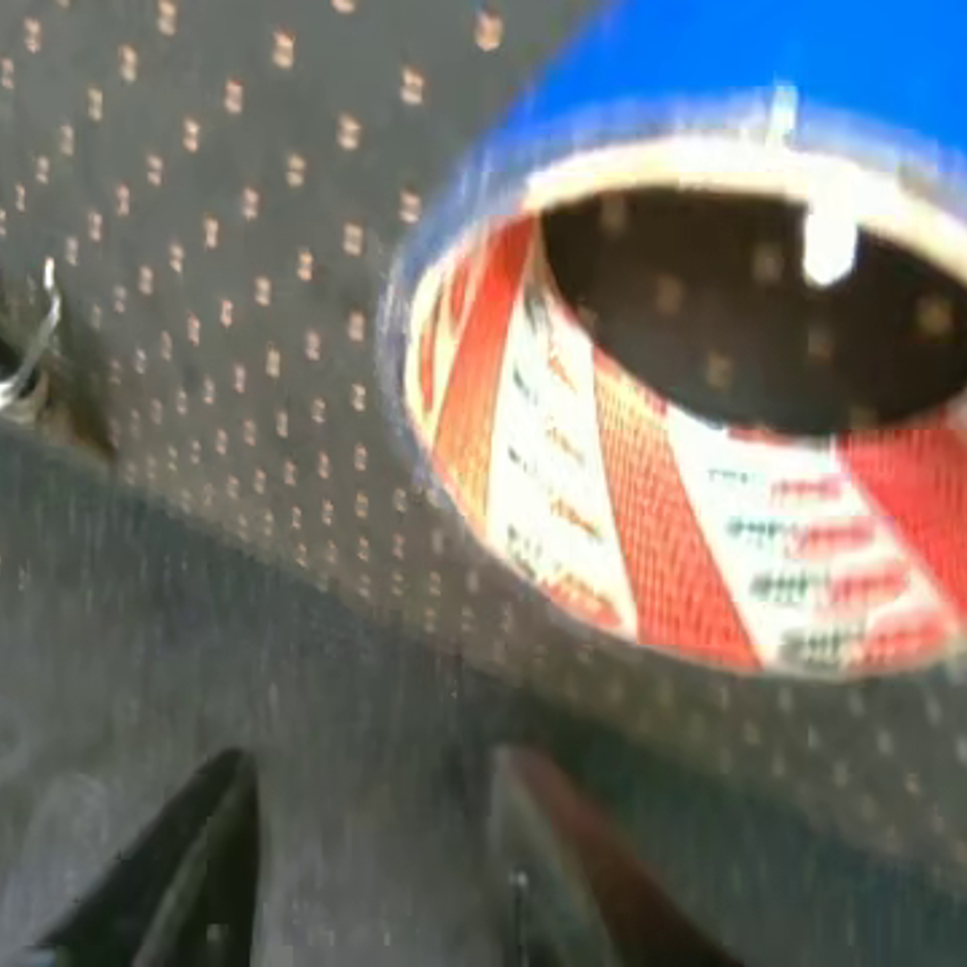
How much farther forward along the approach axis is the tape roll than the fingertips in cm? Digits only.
6.8
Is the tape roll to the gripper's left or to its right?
right
